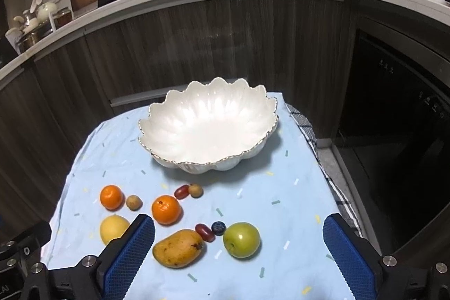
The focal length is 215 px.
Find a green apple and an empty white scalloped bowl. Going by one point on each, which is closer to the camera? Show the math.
Green apple: pixel (241, 240), depth ≈ 24.9 cm
Empty white scalloped bowl: pixel (208, 130), depth ≈ 47.1 cm
Compare the depths: 24.9 < 47.1
Closer to the camera: green apple
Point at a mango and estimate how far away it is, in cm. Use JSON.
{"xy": [179, 247], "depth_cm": 25.2}
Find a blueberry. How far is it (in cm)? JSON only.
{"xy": [218, 227], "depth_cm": 29.5}
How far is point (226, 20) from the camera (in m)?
0.597
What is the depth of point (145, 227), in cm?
9.7
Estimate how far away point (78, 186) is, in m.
0.372
